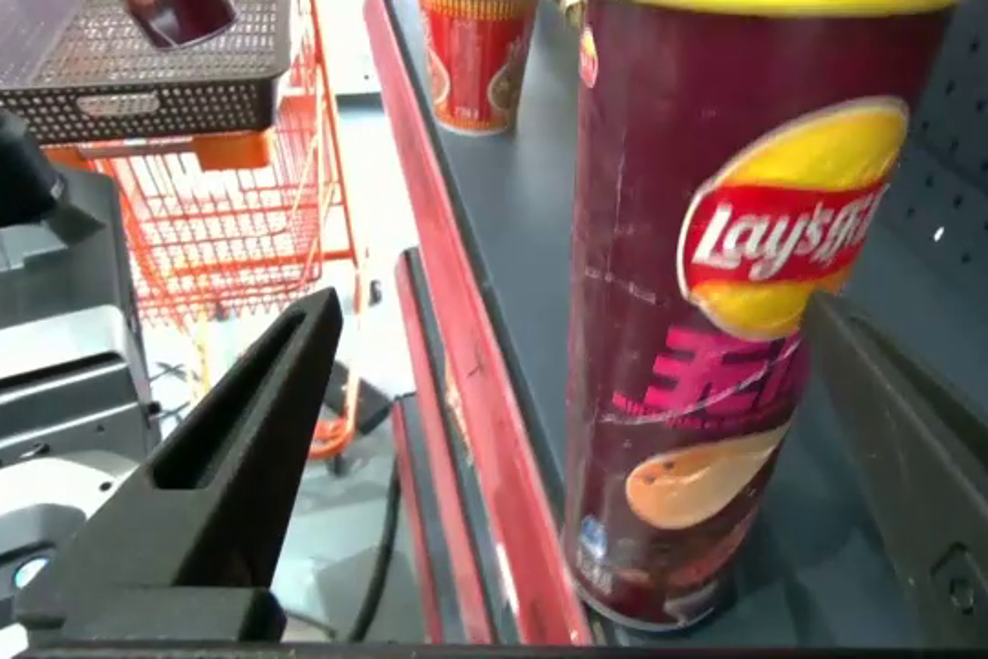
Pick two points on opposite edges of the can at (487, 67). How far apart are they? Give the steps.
Physical span ≈ 6.8 cm
Opposite edges: (429, 67), (524, 67)
Span in pixels = 524 − 429 = 95 px
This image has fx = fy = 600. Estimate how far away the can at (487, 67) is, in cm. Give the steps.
Depth = focal length × physical span ÷ span in pixels = 600 × 6.8 ÷ 95 = 42.9 cm
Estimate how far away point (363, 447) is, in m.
1.272
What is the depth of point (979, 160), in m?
0.346
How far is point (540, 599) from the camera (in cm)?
24.2
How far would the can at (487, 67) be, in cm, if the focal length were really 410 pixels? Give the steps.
Depth = focal length × physical span ÷ span in pixels = 410 × 6.8 ÷ 95 = 29.3 cm
